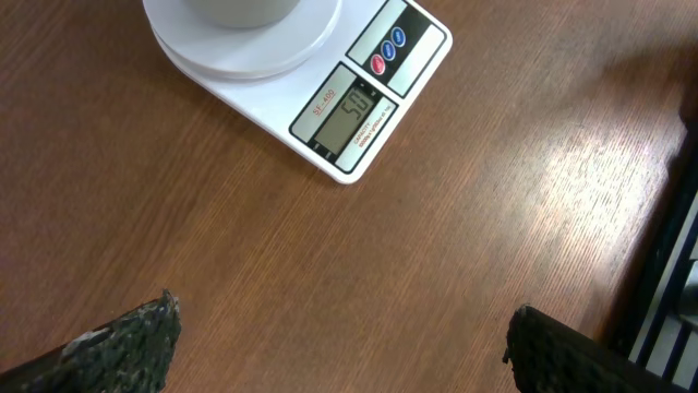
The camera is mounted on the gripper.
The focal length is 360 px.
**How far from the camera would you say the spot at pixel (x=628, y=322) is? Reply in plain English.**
The z-distance from the camera to the spot at pixel (x=628, y=322) is 0.265 m.

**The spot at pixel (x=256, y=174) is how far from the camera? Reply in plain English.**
Seen from the camera, the spot at pixel (x=256, y=174) lies at a depth of 0.271 m.

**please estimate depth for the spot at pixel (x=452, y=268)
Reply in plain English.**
The distance between the lens and the spot at pixel (x=452, y=268) is 0.269 m.

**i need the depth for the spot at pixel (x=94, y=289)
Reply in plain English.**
The spot at pixel (x=94, y=289) sits 0.251 m from the camera.

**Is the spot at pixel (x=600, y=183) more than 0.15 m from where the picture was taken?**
Yes

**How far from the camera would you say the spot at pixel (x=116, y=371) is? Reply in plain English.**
From where the picture was taken, the spot at pixel (x=116, y=371) is about 0.071 m away.

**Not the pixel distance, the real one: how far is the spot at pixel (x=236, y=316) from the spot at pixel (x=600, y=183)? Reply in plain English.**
Straight-line distance, the spot at pixel (x=236, y=316) to the spot at pixel (x=600, y=183): 0.306 m.

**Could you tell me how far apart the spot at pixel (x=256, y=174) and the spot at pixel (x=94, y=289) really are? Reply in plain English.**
The actual distance between the spot at pixel (x=256, y=174) and the spot at pixel (x=94, y=289) is close to 0.141 m.

